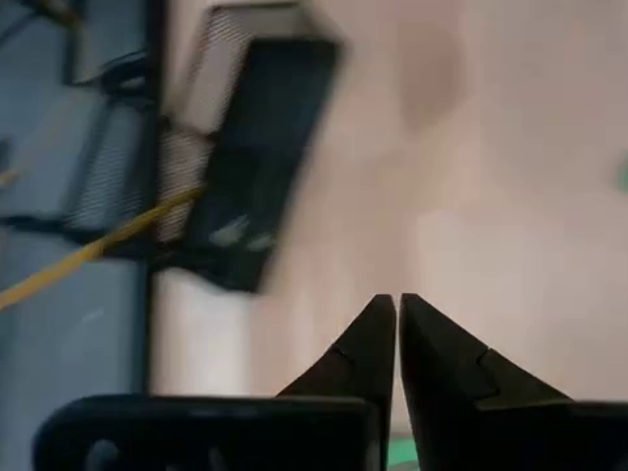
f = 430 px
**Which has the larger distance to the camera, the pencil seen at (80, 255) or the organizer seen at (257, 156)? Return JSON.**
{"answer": "organizer"}

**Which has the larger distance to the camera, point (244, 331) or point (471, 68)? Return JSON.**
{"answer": "point (244, 331)"}

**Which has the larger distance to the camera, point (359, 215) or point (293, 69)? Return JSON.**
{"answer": "point (293, 69)"}

